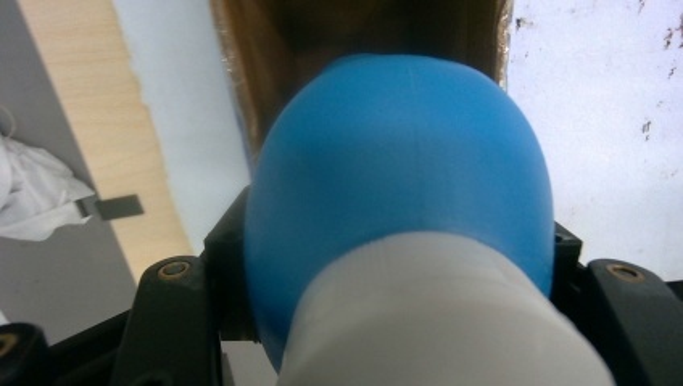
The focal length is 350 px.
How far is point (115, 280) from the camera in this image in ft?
3.75

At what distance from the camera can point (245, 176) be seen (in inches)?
12.36

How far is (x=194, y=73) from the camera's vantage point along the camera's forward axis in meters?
0.28

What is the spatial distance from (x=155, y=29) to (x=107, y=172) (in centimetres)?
14.3

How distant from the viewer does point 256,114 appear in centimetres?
13.7

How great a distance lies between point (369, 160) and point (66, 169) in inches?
47.67

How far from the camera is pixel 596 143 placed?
0.30 meters

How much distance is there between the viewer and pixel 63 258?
1102 mm

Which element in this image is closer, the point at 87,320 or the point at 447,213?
the point at 447,213

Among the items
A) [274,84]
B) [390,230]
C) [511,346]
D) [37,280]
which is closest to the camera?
[511,346]

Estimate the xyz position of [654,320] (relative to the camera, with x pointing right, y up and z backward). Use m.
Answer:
(0.061, -0.025, -0.068)

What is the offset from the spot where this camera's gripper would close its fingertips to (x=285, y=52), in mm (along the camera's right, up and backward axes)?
(-48, 104, -125)

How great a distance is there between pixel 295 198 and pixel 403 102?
0.111 feet

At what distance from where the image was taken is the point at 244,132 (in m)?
0.13

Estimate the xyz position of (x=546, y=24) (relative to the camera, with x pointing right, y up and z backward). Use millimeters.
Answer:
(156, 129, -265)

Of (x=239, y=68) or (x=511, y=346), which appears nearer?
(x=511, y=346)

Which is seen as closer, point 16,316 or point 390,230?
point 390,230

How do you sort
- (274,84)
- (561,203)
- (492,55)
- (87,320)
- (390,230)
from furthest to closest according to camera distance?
1. (87,320)
2. (561,203)
3. (274,84)
4. (492,55)
5. (390,230)

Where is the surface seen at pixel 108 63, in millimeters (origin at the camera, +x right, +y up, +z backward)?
(-193, 108, -288)

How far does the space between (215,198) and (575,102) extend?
0.32m

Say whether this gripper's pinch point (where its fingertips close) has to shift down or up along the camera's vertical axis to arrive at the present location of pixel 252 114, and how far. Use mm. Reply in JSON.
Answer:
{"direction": "up", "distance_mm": 37}

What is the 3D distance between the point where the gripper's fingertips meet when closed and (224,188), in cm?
23.6

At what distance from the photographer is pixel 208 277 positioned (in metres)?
0.09

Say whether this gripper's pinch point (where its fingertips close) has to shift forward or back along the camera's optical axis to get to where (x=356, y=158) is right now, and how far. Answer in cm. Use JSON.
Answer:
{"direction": "back", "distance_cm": 3.6}

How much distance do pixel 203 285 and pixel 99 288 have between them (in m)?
1.36

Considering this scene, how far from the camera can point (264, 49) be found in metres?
0.17

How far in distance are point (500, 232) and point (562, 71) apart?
266mm
